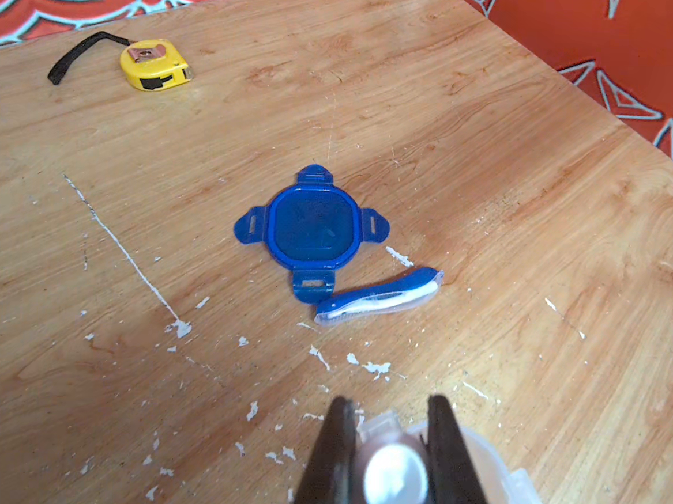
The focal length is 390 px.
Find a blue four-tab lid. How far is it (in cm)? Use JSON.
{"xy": [314, 227], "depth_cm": 34.0}
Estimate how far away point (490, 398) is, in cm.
29.1
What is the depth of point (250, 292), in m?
0.305
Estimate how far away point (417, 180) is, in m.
0.400
